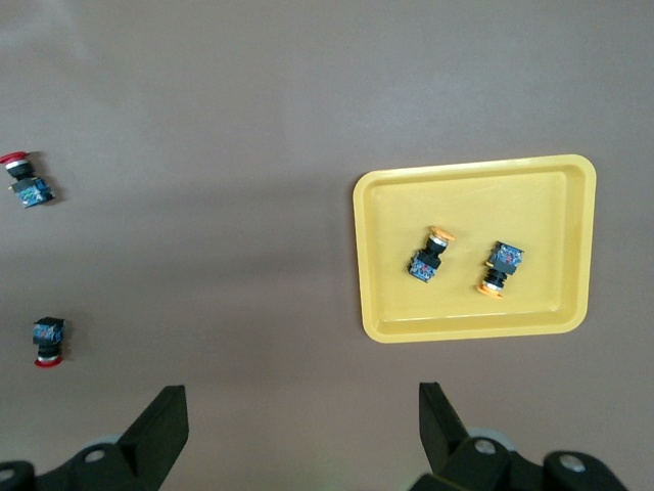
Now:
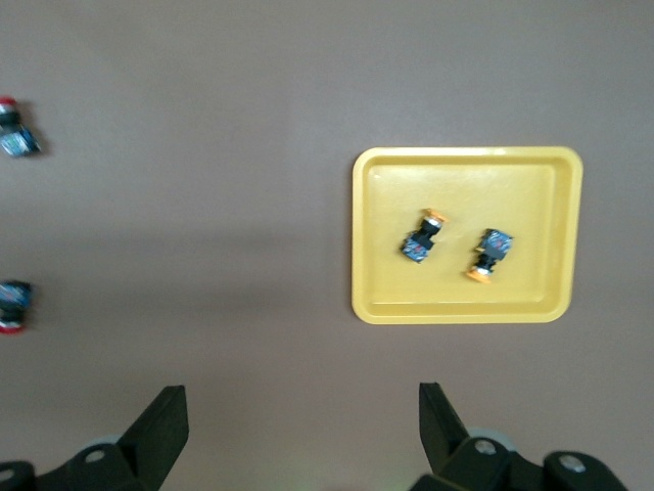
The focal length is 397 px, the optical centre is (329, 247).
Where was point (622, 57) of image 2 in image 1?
[639, 50]
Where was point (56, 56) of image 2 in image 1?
[58, 106]
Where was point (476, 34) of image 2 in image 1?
[474, 41]
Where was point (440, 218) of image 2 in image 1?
[446, 237]
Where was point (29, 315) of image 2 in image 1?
[63, 349]
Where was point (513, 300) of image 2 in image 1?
[527, 310]
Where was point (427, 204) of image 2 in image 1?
[432, 220]
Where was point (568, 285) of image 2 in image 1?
[584, 295]
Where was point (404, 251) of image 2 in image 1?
[410, 270]
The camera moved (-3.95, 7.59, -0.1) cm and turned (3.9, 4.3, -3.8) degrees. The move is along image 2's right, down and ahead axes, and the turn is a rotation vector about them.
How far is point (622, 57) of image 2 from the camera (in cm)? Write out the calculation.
Same point in image 1: (639, 50)
Lens distortion: small
With the camera's turn undone = (639, 50) rotated by (-3.9, -4.3, 3.8) degrees = (596, 110)
Disparity in y = 110 - 57 = 53 px
Pixels from centre = 110 - 247 = -137 px
Depth = (focal length * move down - pixels from centre * move ahead) / disparity = (397 * 7.59 - (-137) * (-0.1)) / 53 = (3013.23 - 13.7) / 53 = 2999.53 / 53 = 56.6 cm
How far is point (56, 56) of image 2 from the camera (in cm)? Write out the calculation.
Same point in image 1: (58, 106)
Lens distortion: small
With the camera's turn undone = (58, 106) rotated by (-3.9, -4.3, 3.8) degrees = (29, 110)
Disparity in y = 110 - 56 = 54 px
Pixels from centre = 110 - 247 = -137 px
Depth = (focal length * move down - pixels from centre * move ahead) / disparity = (397 * 7.59 - (-137) * (-0.1)) / 54 = (3013.23 - 13.7) / 54 = 2999.53 / 54 = 55.5 cm
